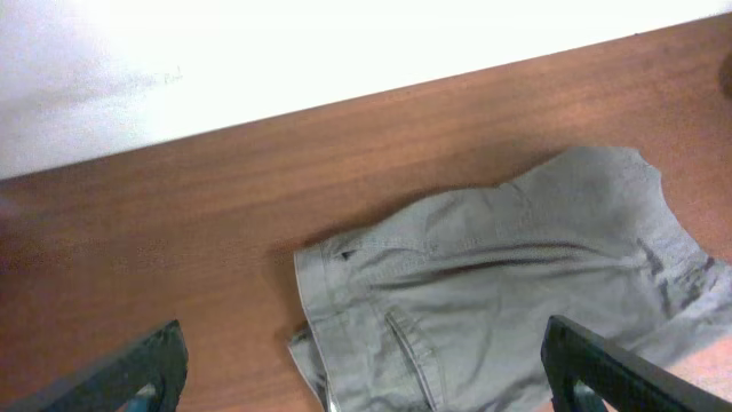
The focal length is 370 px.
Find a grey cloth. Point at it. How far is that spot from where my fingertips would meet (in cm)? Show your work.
Where the fingertips would meet: pixel (363, 338), depth ~ 9.5 cm
Grey cloth: pixel (436, 287), depth ~ 46.8 cm
Forward = object depth - fingertip depth = 46.8 - 9.5 = 37.3 cm
Right of the fingertips ~ 8.8 cm
Down from the fingertips ~ 6.8 cm
Straight-line distance = sqrt(forward**2 + right**2 + down**2) = sqrt(37.3**2 + 8.8**2 + 6.8**2) = 38.9 cm
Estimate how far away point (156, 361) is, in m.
0.082
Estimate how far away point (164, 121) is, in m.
0.567
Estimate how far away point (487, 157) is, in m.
0.572
